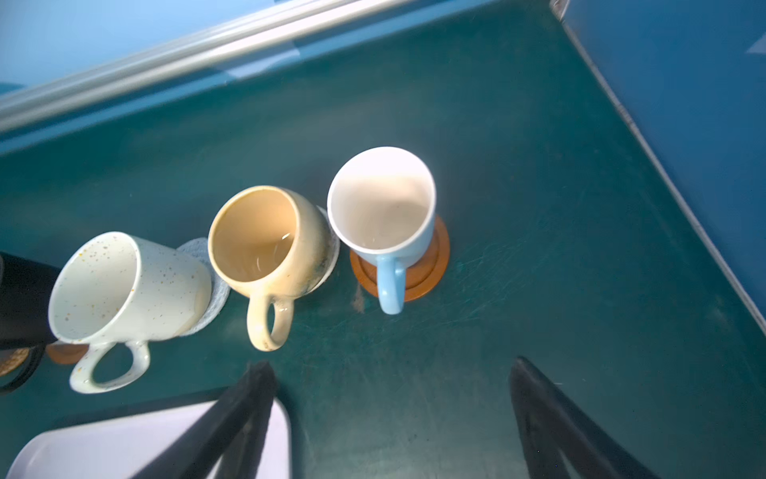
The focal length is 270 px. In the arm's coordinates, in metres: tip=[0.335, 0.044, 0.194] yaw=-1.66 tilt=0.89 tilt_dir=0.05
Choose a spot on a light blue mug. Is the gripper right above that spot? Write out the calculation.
Light blue mug: pixel (373, 193)
Where the gripper would land: (415, 356)
Error right in the image ≈ -0.024 m
Error up in the image ≈ 0.122 m
Image right, in the arm's axes = (cos(yaw), sin(yaw)) = (cos(-1.66), sin(-1.66)) = (-0.089, -0.996)
Image up, in the arm's axes = (-sin(yaw), cos(yaw)) = (0.996, -0.089)
Move = error right · image right + error up · image up = -0.024 · (-0.089, -0.996) + 0.122 · (0.996, -0.089) = (0.124, 0.013) m
Goal = tip + move = (0.335, 0.044) + (0.124, 0.013) = (0.459, 0.057) m
Distance to move = √(0.124² + 0.013²) = 0.125 m
Lined up (within 0.02 m)? 0.125 ≥ 0.02, so no
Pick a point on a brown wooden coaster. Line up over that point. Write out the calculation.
Brown wooden coaster: pixel (427, 272)
Where the gripper would land: (415, 356)
Error right in the image ≈ 0.016 m
Error up in the image ≈ 0.075 m
Image right, in the arm's axes = (cos(yaw), sin(yaw)) = (cos(-1.66), sin(-1.66)) = (-0.089, -0.996)
Image up, in the arm's axes = (-sin(yaw), cos(yaw)) = (0.996, -0.089)
Move = error right · image right + error up · image up = 0.016 · (-0.089, -0.996) + 0.075 · (0.996, -0.089) = (0.073, -0.023) m
Goal = tip + move = (0.335, 0.044) + (0.073, -0.023) = (0.408, 0.021) m
Distance to move = √(0.073² + (-0.023)²) = 0.077 m
Lined up to begin with (within 0.02 m)? 0.077 ≥ 0.02, so no
